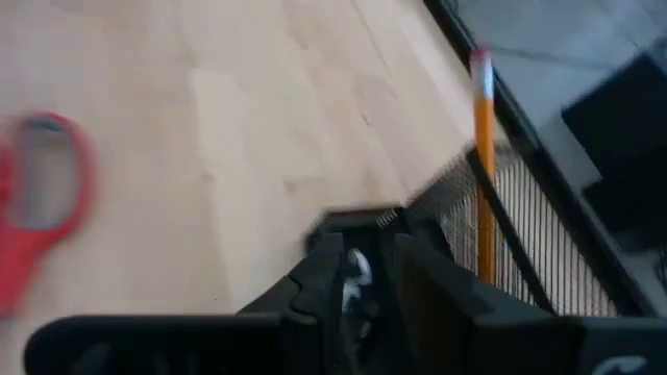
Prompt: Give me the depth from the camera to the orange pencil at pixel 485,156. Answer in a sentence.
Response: From the lens, the orange pencil at pixel 485,156 is about 15.4 cm away.

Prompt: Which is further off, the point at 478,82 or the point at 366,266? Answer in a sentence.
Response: For the point at 478,82 versus the point at 366,266, the deeper object is the point at 366,266.

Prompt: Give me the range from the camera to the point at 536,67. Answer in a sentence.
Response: Measured from the camera, the point at 536,67 is 242.0 cm away.

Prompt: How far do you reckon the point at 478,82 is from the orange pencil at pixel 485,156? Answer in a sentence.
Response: The real-world distance between the point at 478,82 and the orange pencil at pixel 485,156 is approximately 3.4 cm.

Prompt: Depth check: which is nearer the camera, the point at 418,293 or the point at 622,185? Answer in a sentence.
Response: When the point at 418,293 and the point at 622,185 are compared by distance to the camera, the closer is the point at 418,293.

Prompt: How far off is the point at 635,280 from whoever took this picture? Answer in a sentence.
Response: The depth at the point at 635,280 is 27.3 cm.

